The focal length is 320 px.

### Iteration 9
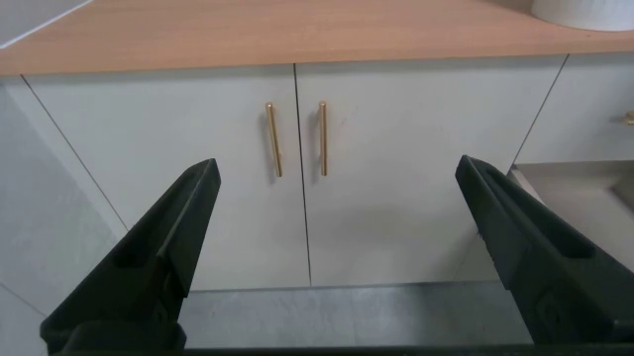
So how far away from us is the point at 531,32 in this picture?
Roughly 46.8 centimetres

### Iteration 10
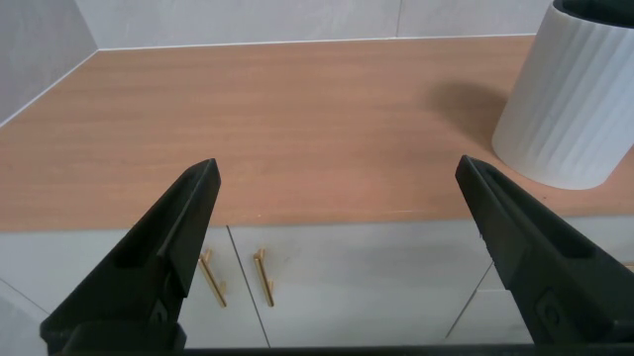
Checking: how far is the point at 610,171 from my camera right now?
Roughly 39.6 centimetres
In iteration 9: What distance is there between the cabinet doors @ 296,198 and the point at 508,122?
Roughly 40.6 centimetres
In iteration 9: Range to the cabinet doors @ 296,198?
Roughly 65.8 centimetres
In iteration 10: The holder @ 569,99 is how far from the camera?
Roughly 34.8 centimetres
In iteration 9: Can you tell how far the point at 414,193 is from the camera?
Roughly 66.3 centimetres
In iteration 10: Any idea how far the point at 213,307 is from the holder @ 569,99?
Roughly 62.5 centimetres
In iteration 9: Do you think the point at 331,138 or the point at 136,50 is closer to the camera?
The point at 136,50
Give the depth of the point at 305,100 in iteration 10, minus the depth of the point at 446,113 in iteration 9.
8.5 centimetres
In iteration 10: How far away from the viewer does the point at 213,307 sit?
Roughly 60.4 centimetres
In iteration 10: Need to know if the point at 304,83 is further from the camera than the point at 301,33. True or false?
False
